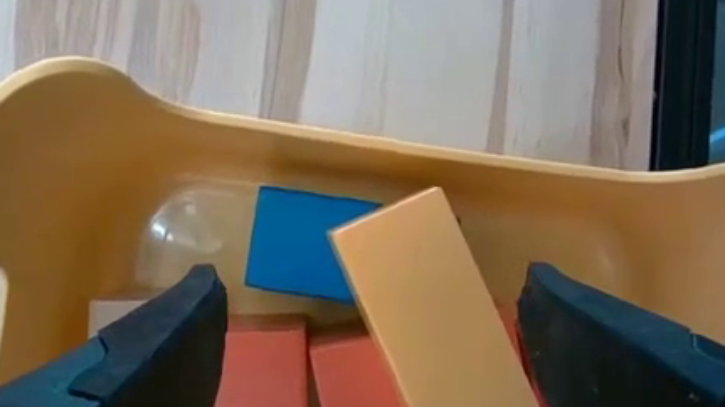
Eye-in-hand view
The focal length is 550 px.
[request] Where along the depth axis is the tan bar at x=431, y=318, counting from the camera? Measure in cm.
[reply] 14 centimetres
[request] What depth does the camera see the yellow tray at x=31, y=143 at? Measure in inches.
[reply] 5 inches
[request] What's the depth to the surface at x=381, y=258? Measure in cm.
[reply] 14 centimetres
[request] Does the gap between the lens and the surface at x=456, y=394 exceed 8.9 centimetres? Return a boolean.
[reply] True
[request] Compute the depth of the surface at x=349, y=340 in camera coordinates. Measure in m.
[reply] 0.17 metres
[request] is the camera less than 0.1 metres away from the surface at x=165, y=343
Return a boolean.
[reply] True
